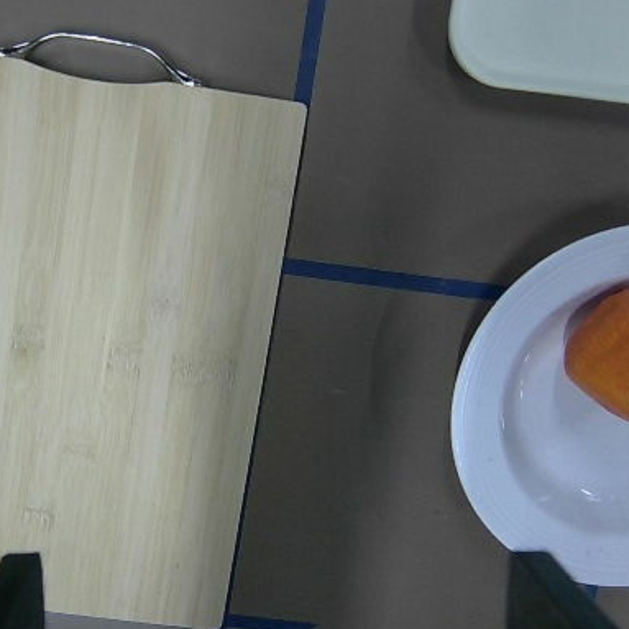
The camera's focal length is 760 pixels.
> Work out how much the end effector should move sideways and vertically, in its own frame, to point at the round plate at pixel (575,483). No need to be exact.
right by 21 centimeters, down by 9 centimeters
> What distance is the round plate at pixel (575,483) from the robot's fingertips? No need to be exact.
around 38 centimeters
